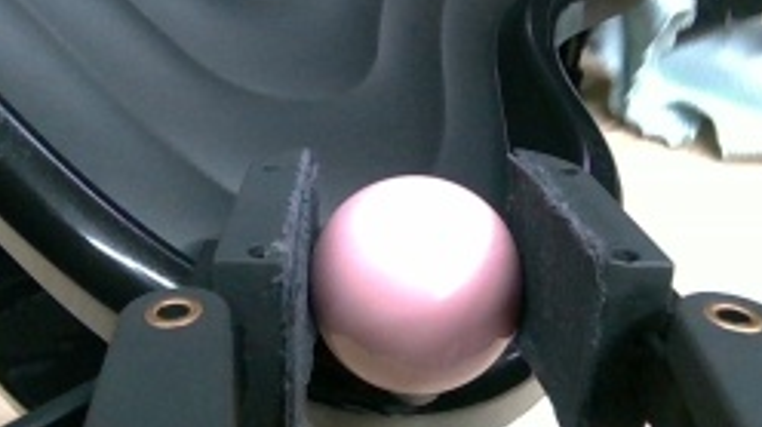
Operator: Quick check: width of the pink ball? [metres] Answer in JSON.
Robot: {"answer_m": 0.028}
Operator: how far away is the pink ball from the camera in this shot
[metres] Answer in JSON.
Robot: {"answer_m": 0.086}
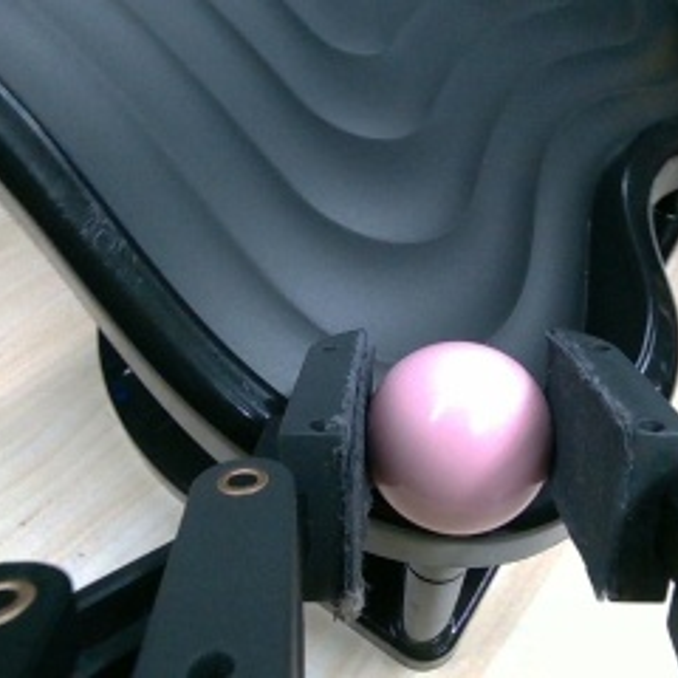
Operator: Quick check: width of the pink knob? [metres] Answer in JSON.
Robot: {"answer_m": 0.027}
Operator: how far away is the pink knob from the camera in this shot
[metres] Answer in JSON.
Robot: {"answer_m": 0.087}
